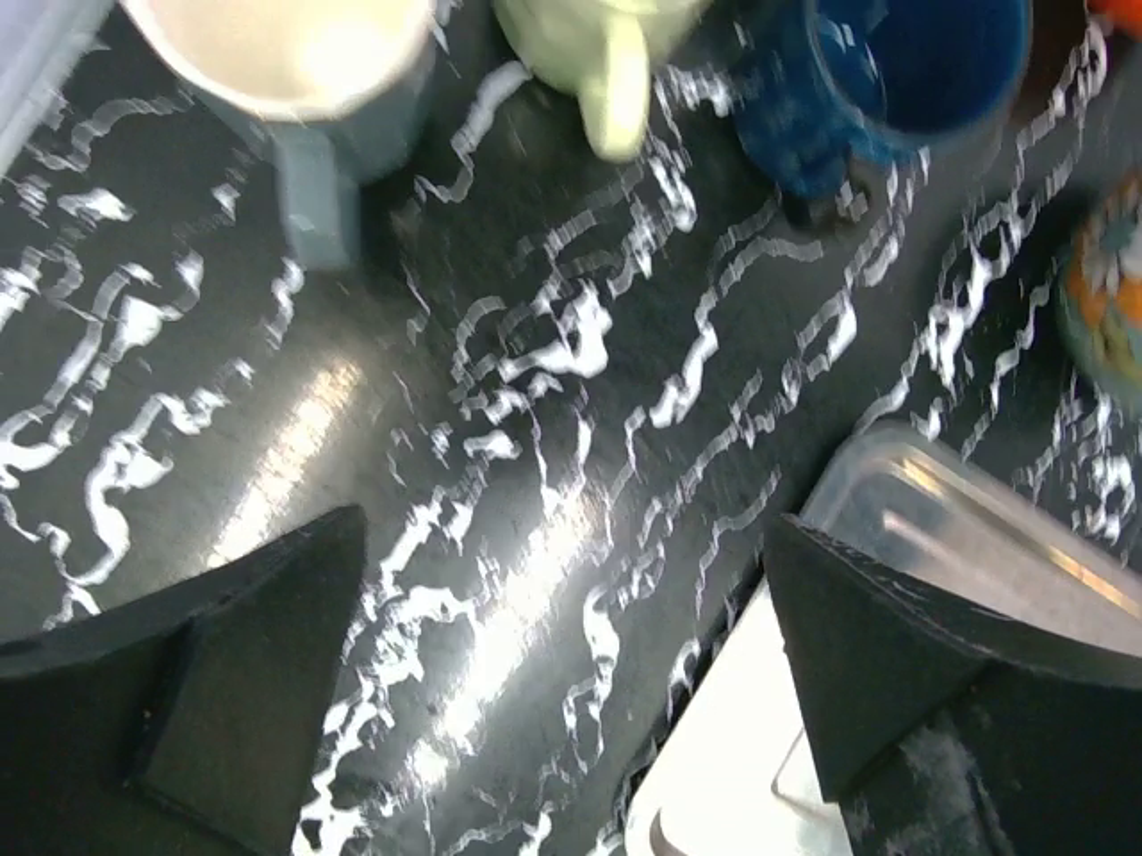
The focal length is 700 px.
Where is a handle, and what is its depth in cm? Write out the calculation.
Position in the image: (318, 205)
Opposite edges: (310, 128), (327, 268)
Span in the image = sqrt((327 - 310)**2 + (268 - 128)**2) = 141 px
Actual span ~ 4.0 cm
Distance = focal length * actual span / span in the image = 700 * 4.0 / 141 = 19.9 cm
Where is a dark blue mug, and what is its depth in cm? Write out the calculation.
Position in the image: (818, 102)
Opposite edges: (739, 99), (1007, 99)
Span in the image = 1007 - 739 = 268 px
Actual span ~ 10.4 cm
Distance = focal length * actual span / span in the image = 700 * 10.4 / 268 = 27.2 cm
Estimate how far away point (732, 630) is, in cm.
34.2
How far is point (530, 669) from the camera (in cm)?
32.7
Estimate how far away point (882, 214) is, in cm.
34.0
